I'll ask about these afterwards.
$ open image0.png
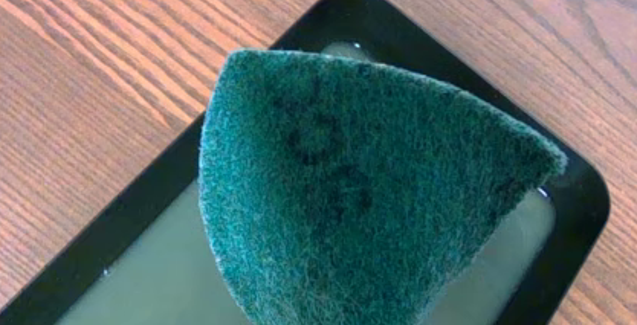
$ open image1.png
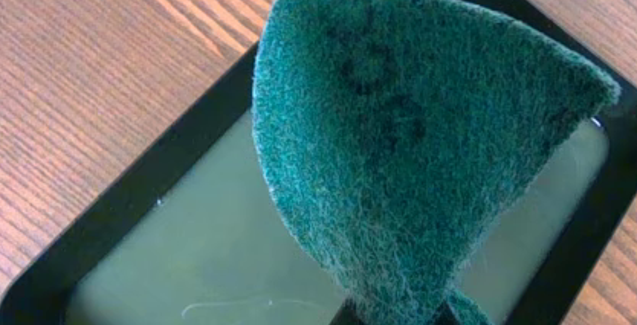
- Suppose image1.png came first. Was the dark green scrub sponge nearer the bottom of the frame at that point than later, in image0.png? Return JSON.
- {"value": "no"}
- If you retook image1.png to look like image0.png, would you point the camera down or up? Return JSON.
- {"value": "up"}
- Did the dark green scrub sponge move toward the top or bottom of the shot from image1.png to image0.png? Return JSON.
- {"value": "bottom"}
